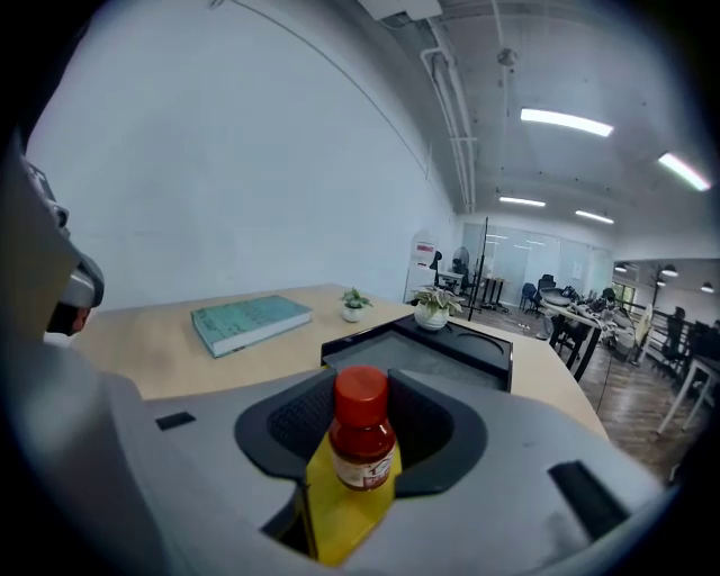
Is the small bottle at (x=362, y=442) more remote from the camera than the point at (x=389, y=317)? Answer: No.
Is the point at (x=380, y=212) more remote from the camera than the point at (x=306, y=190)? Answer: Yes.
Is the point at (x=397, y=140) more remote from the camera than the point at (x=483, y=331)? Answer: Yes.
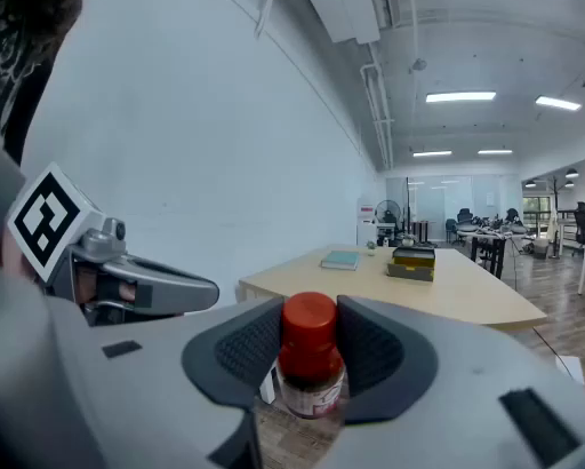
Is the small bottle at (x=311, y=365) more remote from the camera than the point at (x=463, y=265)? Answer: No.
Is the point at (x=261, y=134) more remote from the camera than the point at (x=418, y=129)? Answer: No.
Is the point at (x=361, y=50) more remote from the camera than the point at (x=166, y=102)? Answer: Yes.
